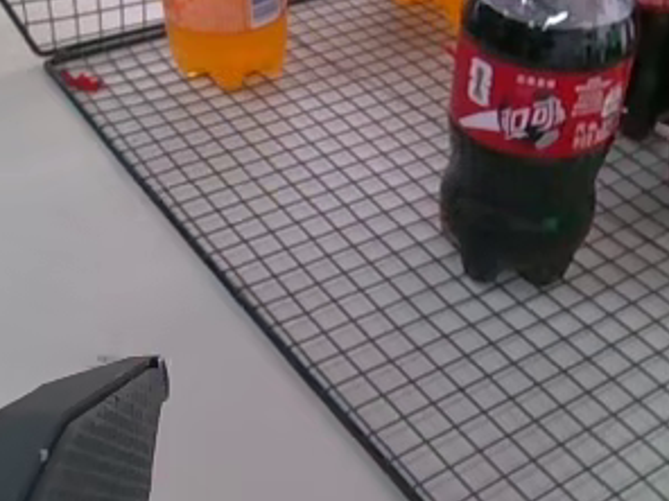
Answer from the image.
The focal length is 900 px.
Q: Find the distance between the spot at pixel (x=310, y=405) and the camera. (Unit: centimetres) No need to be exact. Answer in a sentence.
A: From the viewpoint of this photo, the spot at pixel (x=310, y=405) is 30 cm away.
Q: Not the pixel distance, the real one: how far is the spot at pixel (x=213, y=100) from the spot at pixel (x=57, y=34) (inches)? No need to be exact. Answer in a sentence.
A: The distance separating the spot at pixel (x=213, y=100) and the spot at pixel (x=57, y=34) is roughly 4 in.
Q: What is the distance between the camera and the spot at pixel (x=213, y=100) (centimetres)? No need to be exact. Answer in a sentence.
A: The spot at pixel (x=213, y=100) sits 46 cm from the camera.
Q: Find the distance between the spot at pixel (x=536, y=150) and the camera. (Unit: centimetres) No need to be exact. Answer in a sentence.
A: The estimated depth of the spot at pixel (x=536, y=150) from the camera is 30 cm.
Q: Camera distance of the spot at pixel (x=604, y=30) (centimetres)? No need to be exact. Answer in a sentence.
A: The distance between the lens and the spot at pixel (x=604, y=30) is 28 cm.
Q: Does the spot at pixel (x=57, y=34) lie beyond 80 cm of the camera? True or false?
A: False.
